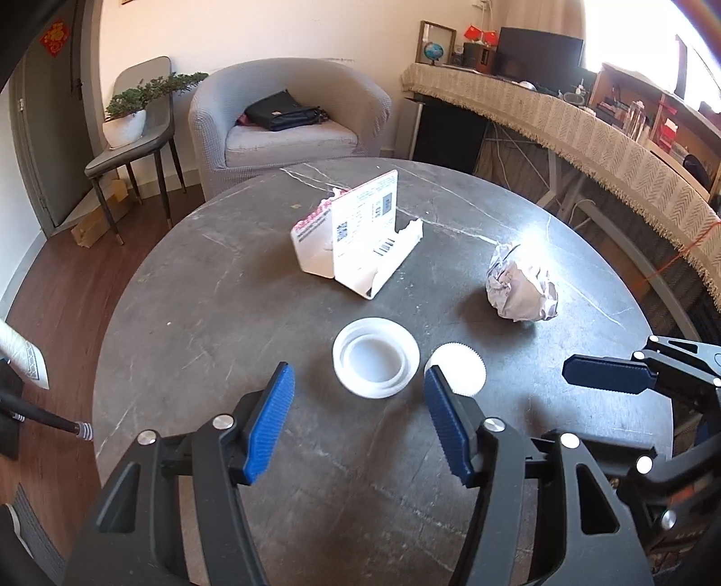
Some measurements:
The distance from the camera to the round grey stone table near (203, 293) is 15.6 centimetres.
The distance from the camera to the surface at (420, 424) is 11.8 centimetres.
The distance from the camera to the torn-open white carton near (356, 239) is 16.8 centimetres.
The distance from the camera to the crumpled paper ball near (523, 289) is 14.4 centimetres.
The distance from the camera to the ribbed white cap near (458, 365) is 12.9 centimetres.
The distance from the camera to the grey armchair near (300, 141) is 83.7 centimetres.
